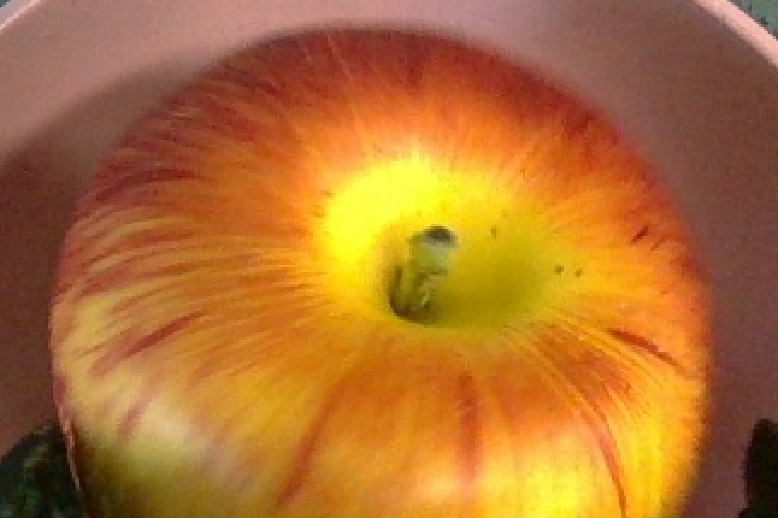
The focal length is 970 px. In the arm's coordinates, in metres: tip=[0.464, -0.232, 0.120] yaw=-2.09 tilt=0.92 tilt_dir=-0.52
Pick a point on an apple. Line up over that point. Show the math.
Apple: pixel (384, 362)
Spot straight below the gripper: (386, 435)
Offset right in the picture ≈ -0.001 m
Offset up in the picture ≈ 0.003 m
Picture right, in the arm's axes = (cos(yaw), sin(yaw)) = (cos(-2.09), sin(-2.09)) = (-0.496, -0.868)
Picture up, in the arm's axes = (-sin(yaw), cos(yaw)) = (0.868, -0.496)
Move = offset right * picture right + offset up * picture up = -0.001 * (-0.496, -0.868) + 0.003 * (0.868, -0.496) = (0.003, -0.001) m
Goal = tip + move = (0.464, -0.232) + (0.003, -0.001) = (0.467, -0.233) m
Distance to move = sqrt(0.003^2 + (-0.001)^2) = 0.003 m
Lined up before the move (within 0.02 m)? 0.003 < 0.02, so yes
